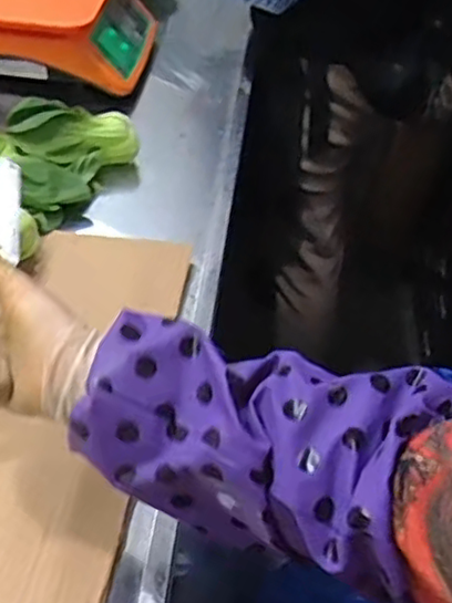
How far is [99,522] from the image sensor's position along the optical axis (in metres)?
0.539

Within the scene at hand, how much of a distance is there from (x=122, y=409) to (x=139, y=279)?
43.0cm

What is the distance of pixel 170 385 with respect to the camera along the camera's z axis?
40.5 centimetres

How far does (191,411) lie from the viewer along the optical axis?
40.0 centimetres

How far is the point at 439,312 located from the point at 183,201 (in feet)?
2.946

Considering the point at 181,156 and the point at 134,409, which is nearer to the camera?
the point at 134,409

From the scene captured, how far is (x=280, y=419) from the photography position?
389mm

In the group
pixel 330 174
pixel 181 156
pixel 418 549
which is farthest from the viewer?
pixel 330 174

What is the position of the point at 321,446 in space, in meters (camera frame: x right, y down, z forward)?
(0.049, 0.076, 0.386)

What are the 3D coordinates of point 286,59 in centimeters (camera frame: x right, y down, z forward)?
(7.9, -32.6, 100.9)

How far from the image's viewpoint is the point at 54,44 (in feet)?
2.986

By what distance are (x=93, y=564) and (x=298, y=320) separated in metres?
0.859

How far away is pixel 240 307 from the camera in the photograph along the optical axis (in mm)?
1273

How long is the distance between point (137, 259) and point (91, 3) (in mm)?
338

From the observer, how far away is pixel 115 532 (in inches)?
21.03

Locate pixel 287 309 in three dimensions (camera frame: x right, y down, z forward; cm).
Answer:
(10.5, 1.5, 130.5)

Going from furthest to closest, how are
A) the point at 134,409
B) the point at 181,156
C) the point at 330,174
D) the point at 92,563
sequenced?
the point at 330,174, the point at 181,156, the point at 92,563, the point at 134,409

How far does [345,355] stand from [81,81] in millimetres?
742

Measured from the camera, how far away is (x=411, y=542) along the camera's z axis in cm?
35.5

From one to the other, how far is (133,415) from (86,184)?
0.469 metres

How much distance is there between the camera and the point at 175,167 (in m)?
0.894

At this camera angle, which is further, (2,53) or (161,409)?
(2,53)
